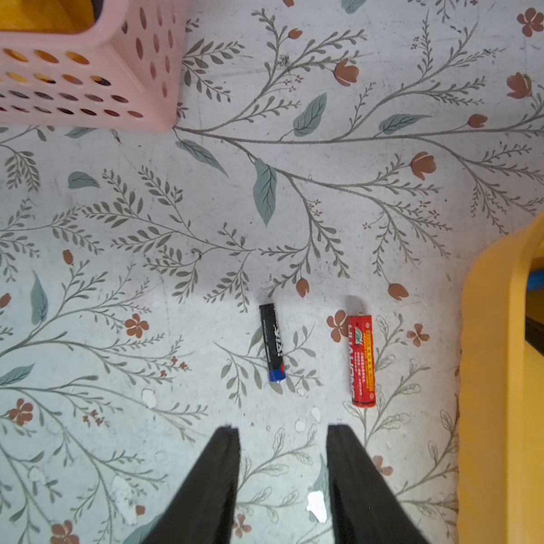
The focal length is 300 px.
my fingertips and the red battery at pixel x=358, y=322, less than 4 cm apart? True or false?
False.
